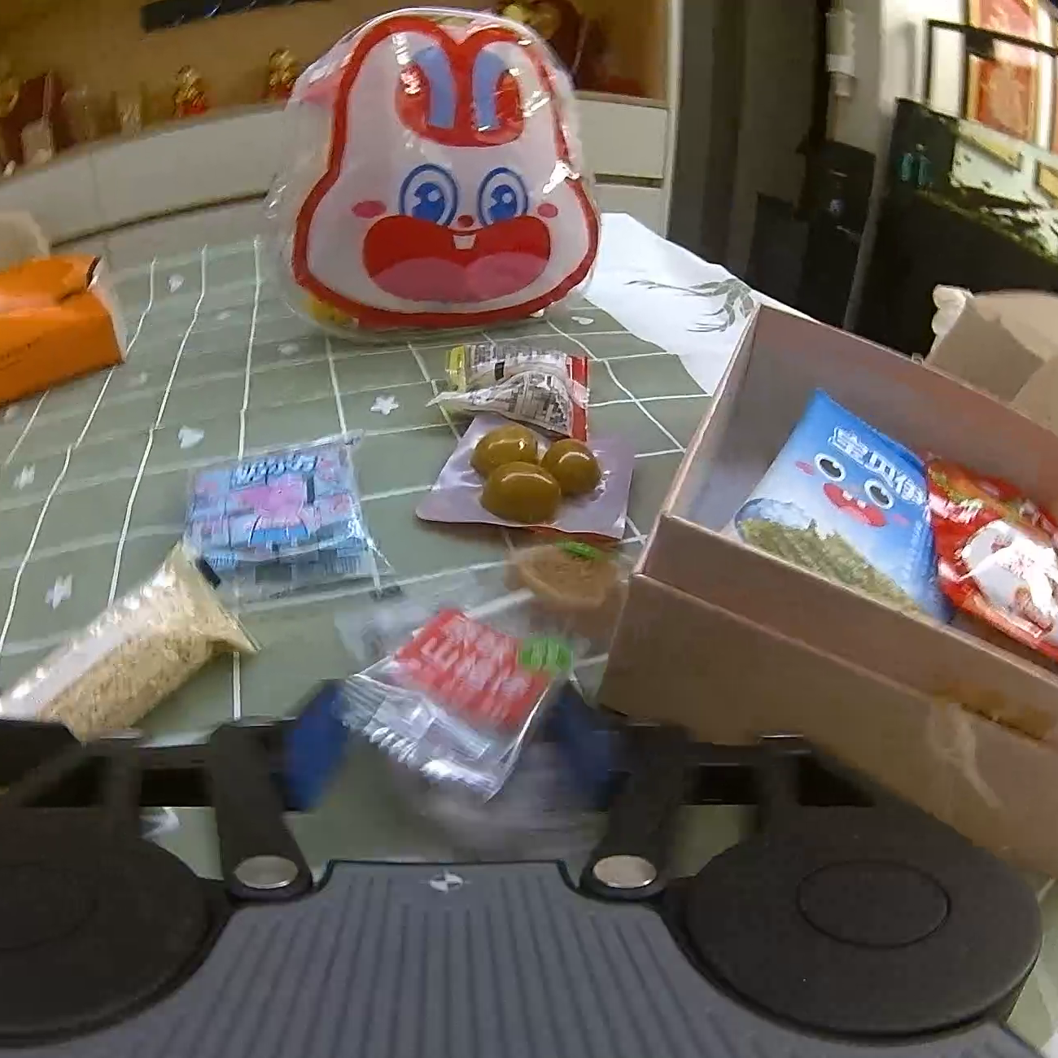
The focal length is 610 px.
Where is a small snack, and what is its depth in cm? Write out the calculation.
Pixel: (567, 461)
Edge pixels: (555, 443), (590, 490)
Apparent span = sqrt((590 - 555)^2 + (490 - 443)^2) = 59 px
Physical span ≈ 2.4 cm
Depth = focal length * physical span / apparent span = 610 * 2.4 / 59 = 24.8 cm
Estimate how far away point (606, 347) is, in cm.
35.0
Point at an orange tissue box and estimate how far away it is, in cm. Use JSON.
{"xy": [38, 325], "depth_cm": 31.4}
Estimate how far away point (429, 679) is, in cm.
13.1
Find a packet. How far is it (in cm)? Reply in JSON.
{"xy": [838, 504], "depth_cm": 17.1}
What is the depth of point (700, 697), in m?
0.142
